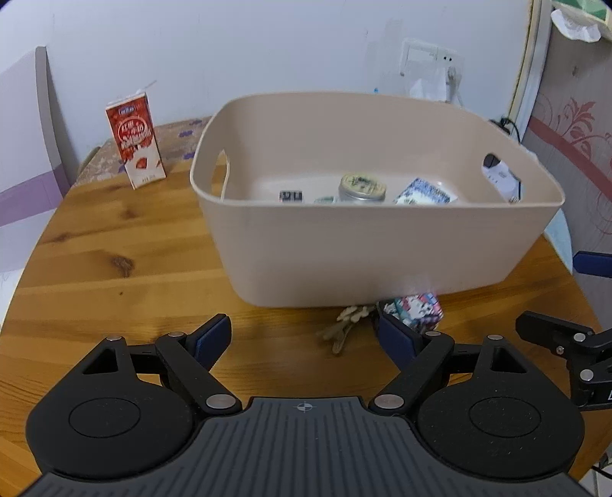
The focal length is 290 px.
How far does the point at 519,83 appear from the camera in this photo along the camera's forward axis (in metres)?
0.535

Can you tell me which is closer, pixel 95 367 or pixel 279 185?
pixel 95 367

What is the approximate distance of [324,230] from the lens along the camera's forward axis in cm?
14.9

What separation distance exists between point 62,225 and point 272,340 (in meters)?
0.362

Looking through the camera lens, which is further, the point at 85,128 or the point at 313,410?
the point at 85,128

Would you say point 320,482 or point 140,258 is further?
point 140,258

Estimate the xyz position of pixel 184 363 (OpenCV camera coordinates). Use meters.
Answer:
(-0.037, 0.035, 0.077)

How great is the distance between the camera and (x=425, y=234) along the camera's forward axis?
0.156 metres

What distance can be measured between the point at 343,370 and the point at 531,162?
0.263 meters

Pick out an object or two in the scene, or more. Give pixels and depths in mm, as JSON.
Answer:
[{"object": "silver can", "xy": [362, 188], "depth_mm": 309}, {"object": "beige hair clip", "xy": [346, 325], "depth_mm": 211}, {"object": "beige plastic bin", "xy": [383, 252], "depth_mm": 168}, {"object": "small colourful box", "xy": [415, 311], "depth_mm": 205}, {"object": "round wooden table", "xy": [115, 268], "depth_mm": 257}]

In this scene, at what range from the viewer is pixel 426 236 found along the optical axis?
0.157 metres

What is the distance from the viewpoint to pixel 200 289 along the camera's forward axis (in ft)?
0.803

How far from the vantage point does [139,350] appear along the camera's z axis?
0.085 m

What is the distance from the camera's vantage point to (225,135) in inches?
9.72

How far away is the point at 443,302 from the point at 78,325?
352 mm

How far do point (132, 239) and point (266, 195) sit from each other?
0.557 feet

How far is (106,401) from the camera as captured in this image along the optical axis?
5.1 centimetres

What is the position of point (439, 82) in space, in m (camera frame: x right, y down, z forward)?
(0.264, -0.332, 0.447)
